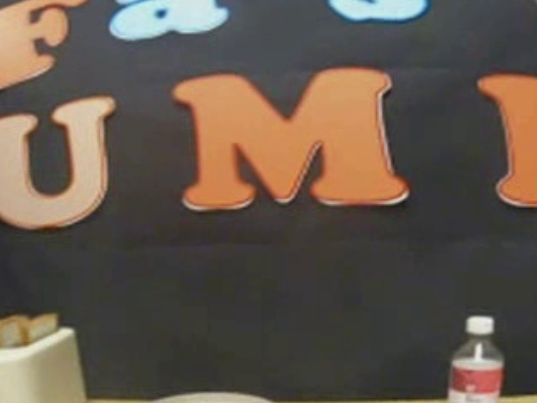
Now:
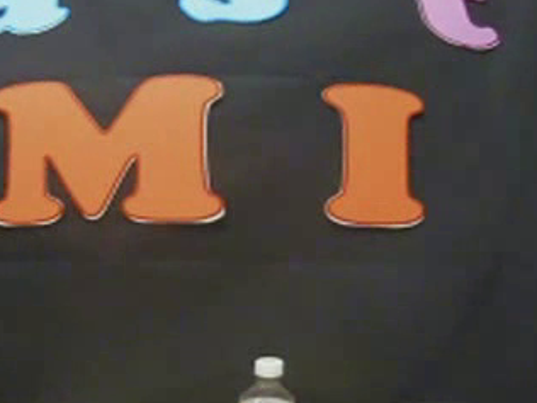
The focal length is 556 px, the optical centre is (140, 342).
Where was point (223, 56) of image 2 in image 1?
[382, 51]
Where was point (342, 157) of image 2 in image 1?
[505, 142]
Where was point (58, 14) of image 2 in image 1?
[219, 14]
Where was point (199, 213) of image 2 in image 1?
[385, 195]
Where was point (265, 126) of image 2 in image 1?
[432, 114]
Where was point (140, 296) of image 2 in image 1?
[333, 275]
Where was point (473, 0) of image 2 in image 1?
out of view
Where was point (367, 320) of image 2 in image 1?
out of view
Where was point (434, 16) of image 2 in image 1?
out of view
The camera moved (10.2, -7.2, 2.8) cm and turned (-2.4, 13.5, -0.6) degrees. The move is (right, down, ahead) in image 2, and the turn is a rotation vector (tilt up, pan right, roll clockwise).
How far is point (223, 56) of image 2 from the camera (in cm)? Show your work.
Match in image 1: (382, 51)
Lens distortion: too large to triangulate
Estimated depth ≈ 75.4 cm
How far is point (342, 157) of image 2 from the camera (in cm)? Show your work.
Match in image 1: (505, 142)
Lens distortion: too large to triangulate
Estimated depth ≈ 76.1 cm
